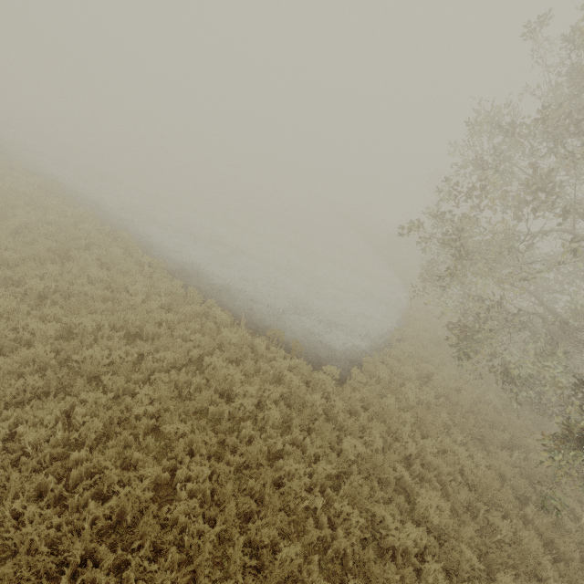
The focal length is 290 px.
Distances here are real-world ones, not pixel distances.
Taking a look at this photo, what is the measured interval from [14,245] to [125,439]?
7470 mm

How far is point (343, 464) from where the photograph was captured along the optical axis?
6320 mm

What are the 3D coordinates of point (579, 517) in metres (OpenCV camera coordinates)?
(7.37, 5.78, 7.47)

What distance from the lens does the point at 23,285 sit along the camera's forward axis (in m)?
7.70

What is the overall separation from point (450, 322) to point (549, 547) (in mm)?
6762

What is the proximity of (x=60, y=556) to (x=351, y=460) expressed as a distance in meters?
5.40

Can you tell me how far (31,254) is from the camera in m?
8.62

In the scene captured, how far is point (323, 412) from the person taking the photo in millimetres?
7930

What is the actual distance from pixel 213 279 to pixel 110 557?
983 cm

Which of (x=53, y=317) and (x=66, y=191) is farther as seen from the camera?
(x=66, y=191)

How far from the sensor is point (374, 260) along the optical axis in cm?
2930

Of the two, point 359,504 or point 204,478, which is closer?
point 204,478

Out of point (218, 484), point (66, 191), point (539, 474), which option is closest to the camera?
point (218, 484)

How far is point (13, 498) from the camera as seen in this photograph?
161 inches

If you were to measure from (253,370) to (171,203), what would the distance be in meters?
17.3

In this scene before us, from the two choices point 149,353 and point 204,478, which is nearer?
point 204,478

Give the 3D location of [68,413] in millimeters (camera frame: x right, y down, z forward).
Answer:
(-4220, 2304, 5523)

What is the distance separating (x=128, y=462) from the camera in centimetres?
520

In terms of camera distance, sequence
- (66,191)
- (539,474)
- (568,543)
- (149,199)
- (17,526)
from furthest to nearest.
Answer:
(149,199) > (66,191) > (539,474) > (568,543) > (17,526)

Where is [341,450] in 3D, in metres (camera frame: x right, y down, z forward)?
(1.21, 3.87, 7.13)

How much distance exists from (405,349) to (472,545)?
7225mm

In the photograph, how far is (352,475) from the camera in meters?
6.19
